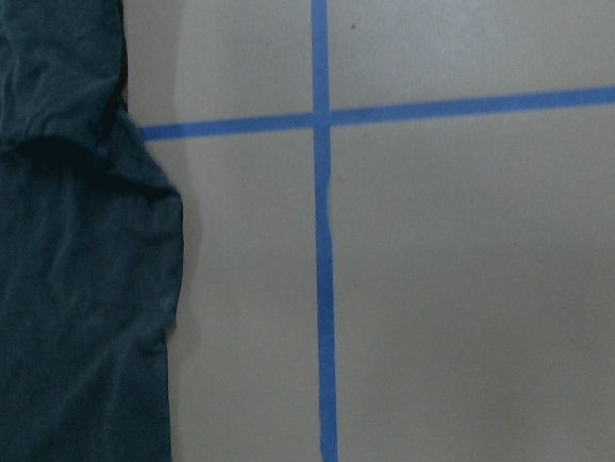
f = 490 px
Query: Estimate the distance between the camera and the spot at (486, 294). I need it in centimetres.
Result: 27 centimeters
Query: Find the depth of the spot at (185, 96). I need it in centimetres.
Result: 31 centimeters
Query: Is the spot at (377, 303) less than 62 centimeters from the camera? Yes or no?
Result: yes
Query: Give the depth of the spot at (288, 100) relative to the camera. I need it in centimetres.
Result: 30 centimeters
